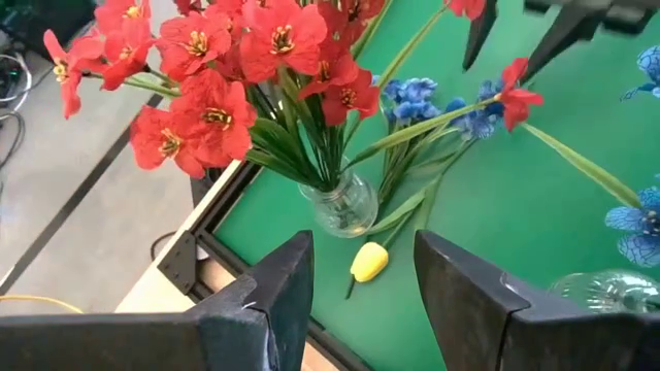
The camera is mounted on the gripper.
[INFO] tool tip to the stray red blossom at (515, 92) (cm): 11.6
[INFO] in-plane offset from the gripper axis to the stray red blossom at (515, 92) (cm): right by 7.9 / up by 4.4
